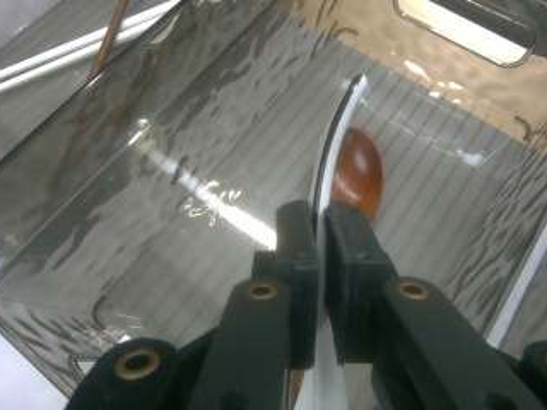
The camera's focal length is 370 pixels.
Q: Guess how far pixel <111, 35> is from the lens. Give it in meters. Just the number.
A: 0.258
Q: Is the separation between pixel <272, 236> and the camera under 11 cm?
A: No
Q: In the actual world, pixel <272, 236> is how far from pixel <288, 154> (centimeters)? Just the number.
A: 5.4
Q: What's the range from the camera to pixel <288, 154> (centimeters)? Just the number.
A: 23.3
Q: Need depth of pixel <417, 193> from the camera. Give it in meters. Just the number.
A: 0.222
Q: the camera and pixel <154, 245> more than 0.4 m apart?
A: No
